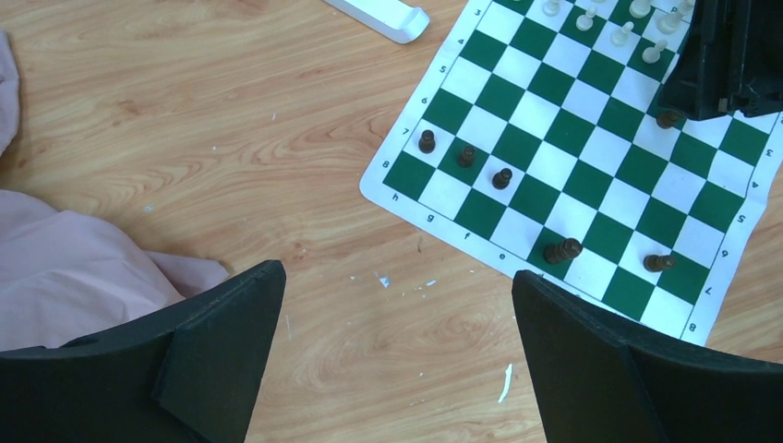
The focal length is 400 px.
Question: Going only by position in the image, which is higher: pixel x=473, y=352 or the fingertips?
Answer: The fingertips

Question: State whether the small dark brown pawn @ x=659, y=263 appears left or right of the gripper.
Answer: Right

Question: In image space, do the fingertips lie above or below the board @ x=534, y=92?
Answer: Below

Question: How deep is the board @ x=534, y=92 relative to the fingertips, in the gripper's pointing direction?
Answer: 26.9 centimeters

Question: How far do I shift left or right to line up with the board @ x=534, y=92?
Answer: Right 12.8 centimeters

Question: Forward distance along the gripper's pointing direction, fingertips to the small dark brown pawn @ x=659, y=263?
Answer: 11.5 centimeters

